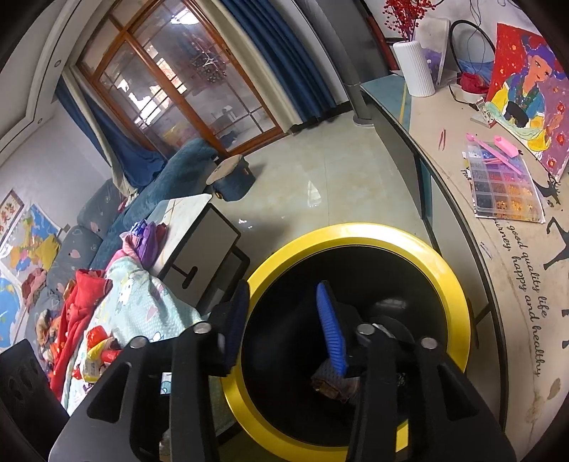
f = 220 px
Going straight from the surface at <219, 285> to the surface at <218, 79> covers 198.8 centimeters.
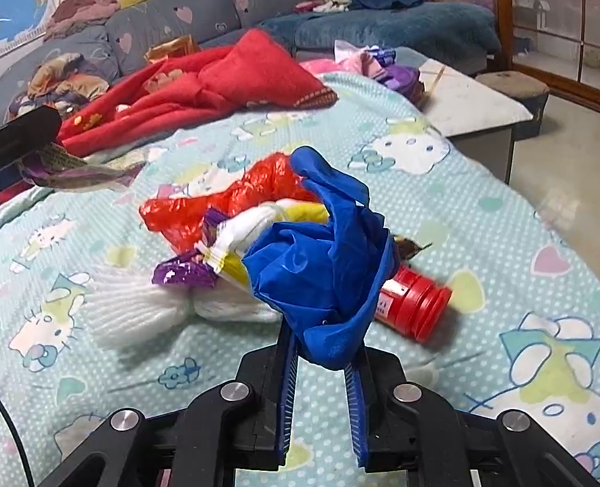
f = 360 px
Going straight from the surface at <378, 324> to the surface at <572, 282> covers 13.3 centimeters.
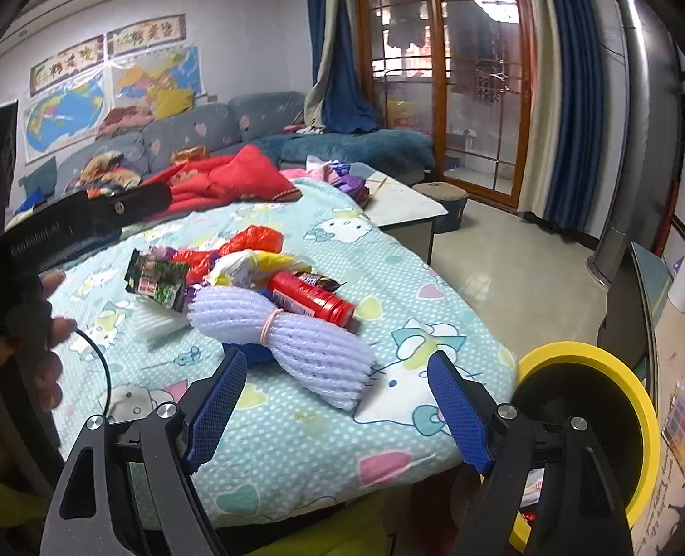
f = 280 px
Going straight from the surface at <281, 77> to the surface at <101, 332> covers 350.9 centimeters.
